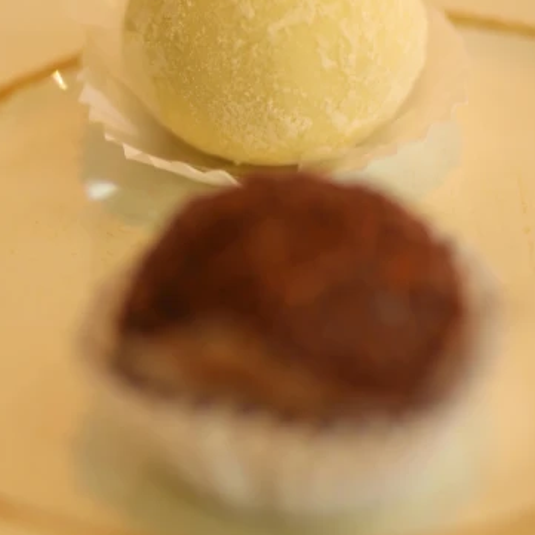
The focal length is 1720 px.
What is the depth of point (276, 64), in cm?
23.3
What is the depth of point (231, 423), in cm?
17.8
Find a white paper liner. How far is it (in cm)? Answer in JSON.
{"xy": [279, 443], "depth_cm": 17.8}
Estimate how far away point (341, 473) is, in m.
0.183
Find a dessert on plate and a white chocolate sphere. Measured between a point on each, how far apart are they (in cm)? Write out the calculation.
Dessert on plate: at (294, 343), depth ≈ 17.9 cm
White chocolate sphere: at (274, 39), depth ≈ 23.2 cm
Gap in the image plane ≈ 3.3 cm
Depth gap = 23.2 − 17.9 = 5.3 cm
Straight-line distance = √(gap in the image plane² + depth gap²) = √(3.3² + 5.3²) = 6.2 cm
